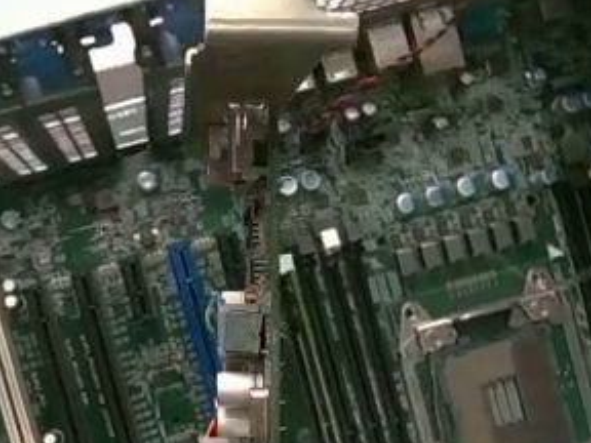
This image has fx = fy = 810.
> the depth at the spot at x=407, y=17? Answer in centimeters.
approx. 33.1 centimeters
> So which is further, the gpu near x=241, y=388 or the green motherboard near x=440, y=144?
the green motherboard
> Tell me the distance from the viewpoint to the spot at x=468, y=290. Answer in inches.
approx. 14.0 inches
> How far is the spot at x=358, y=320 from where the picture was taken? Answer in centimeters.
approx. 34.4 centimeters
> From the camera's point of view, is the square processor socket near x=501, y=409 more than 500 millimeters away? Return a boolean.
false
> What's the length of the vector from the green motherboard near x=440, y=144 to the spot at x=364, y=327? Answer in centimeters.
approx. 8.4 centimeters
